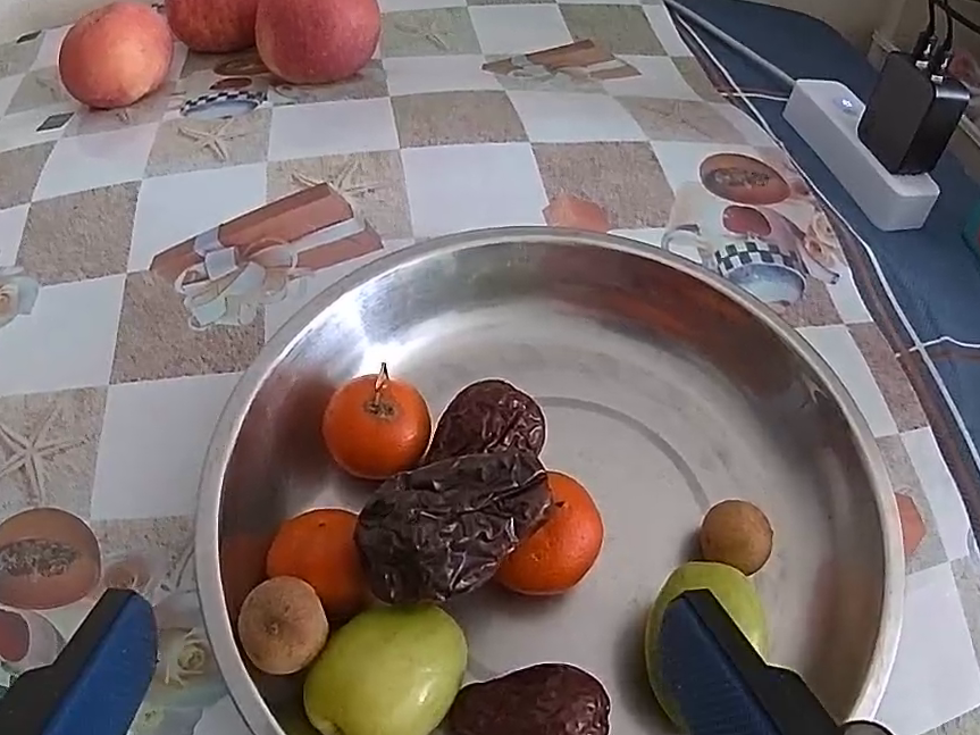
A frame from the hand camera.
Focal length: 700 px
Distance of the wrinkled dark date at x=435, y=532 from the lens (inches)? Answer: 6.7
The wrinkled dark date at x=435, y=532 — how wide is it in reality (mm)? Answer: 34
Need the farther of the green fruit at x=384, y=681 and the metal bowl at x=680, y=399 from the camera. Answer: metal bowl
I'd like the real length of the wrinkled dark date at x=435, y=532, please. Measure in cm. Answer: 5.2
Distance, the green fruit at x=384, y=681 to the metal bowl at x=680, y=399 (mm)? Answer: 159
